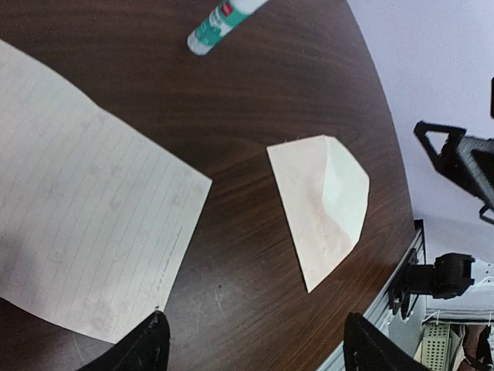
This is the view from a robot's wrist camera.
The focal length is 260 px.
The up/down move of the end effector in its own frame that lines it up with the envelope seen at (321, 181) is 25 mm down.
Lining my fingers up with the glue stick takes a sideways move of 22 mm left.
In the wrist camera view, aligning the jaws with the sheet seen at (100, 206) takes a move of 100 mm left and 18 mm up.
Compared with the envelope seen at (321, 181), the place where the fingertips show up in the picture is lower.
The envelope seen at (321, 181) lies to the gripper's right.
